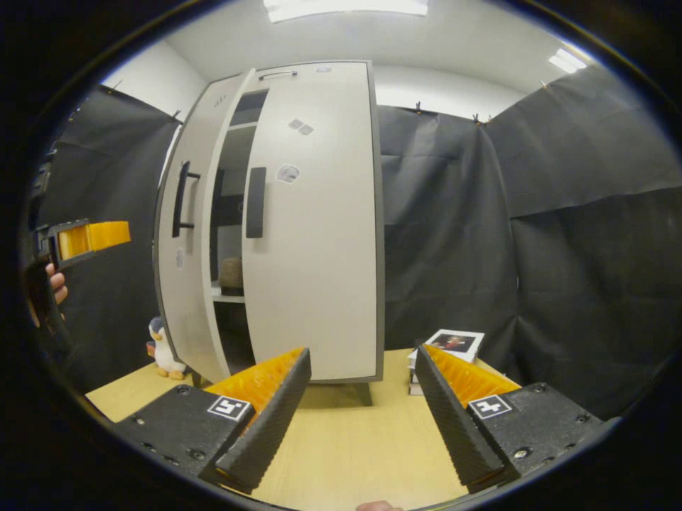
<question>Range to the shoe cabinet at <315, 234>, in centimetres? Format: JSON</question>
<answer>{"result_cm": 41.0}</answer>
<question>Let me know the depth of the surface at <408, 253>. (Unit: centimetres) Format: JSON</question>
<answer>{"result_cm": 93.6}</answer>
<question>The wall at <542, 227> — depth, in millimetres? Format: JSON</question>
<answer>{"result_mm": 666}</answer>
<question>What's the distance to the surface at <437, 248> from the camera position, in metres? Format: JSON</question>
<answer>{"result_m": 0.925}</answer>
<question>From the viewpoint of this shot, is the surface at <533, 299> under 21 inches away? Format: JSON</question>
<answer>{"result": false}</answer>
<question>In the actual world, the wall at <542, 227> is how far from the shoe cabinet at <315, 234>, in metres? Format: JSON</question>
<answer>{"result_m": 0.929}</answer>
